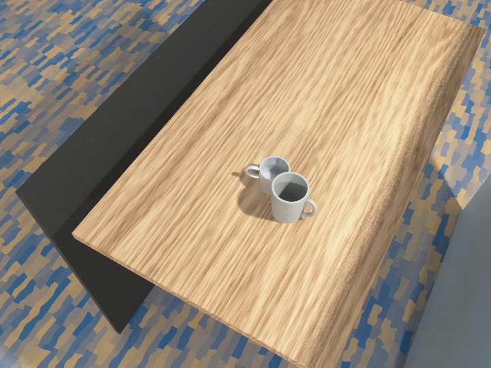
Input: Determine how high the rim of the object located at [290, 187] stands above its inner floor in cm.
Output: 9.8 cm
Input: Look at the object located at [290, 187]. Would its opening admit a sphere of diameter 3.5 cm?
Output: Yes
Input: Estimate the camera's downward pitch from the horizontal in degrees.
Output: 57°
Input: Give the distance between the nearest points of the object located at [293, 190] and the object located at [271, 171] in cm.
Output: 0.6 cm
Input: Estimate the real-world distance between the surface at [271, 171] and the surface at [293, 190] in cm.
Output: 9.6 cm
